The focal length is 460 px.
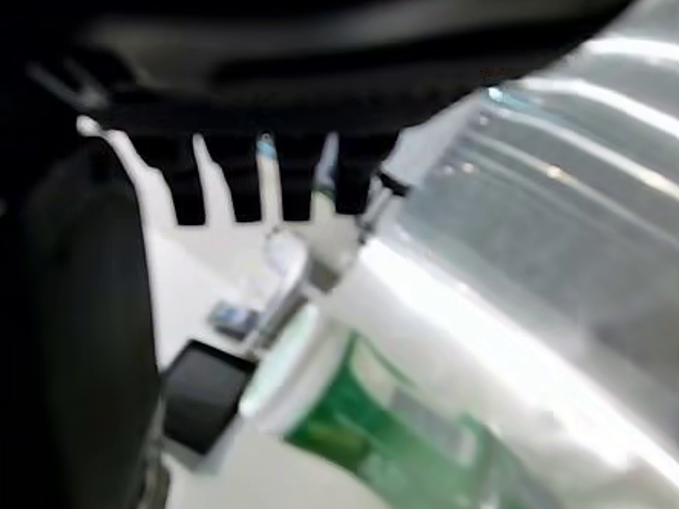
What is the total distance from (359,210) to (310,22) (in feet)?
0.250

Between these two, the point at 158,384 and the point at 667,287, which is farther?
the point at 667,287

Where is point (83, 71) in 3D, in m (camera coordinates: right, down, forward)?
(-0.037, -0.027, 0.062)

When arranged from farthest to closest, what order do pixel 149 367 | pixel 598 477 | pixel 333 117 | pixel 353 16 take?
pixel 598 477 > pixel 149 367 > pixel 333 117 > pixel 353 16

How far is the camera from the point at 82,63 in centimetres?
6.1

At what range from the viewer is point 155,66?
0.203 ft

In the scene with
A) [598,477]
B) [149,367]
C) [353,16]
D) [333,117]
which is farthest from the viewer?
[598,477]

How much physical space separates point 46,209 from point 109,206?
14mm

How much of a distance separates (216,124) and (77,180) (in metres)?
0.025

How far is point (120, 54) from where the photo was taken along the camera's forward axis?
60 millimetres

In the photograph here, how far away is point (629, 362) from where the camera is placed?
241 mm

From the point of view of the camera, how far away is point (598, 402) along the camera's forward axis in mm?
238

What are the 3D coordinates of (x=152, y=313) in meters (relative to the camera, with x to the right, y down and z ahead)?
(-0.041, 0.013, 0.098)

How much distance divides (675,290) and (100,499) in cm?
25.4

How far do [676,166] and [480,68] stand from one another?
0.242m

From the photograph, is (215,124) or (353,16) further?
(215,124)

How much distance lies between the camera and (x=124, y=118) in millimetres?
74

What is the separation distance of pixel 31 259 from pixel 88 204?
14mm

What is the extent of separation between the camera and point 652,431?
22.2 centimetres

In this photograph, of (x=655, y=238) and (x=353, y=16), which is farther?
(x=655, y=238)

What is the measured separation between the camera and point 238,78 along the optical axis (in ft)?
0.207

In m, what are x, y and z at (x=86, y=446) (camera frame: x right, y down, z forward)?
(-0.042, 0.032, 0.074)

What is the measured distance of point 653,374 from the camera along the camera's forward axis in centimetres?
23.2
